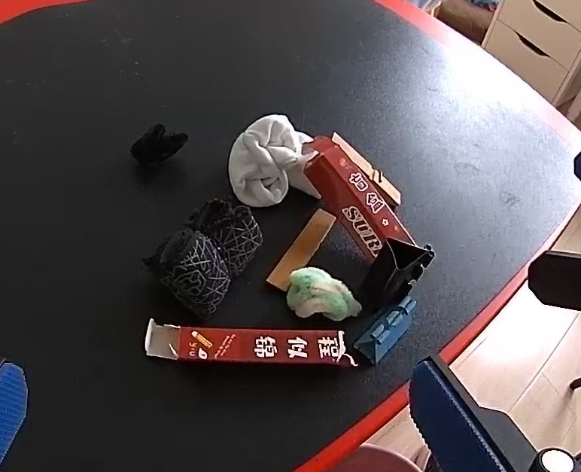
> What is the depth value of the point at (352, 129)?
0.328 m.
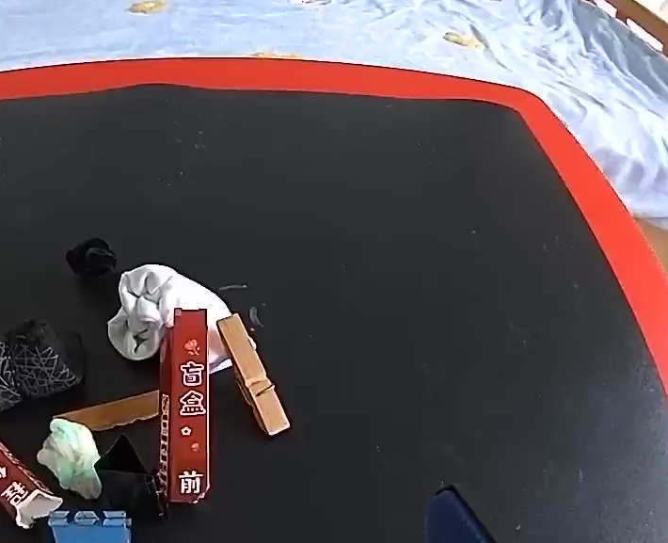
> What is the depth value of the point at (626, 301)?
0.361 m.
